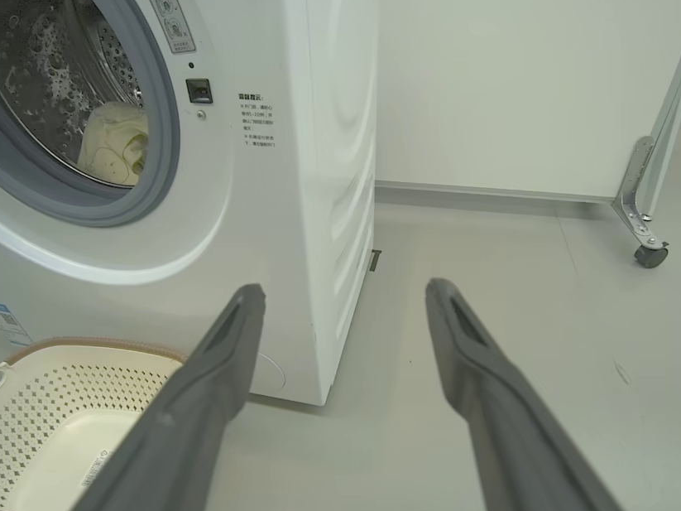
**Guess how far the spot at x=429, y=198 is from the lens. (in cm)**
118.4

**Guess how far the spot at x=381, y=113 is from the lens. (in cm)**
100.1

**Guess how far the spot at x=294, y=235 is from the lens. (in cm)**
42.7

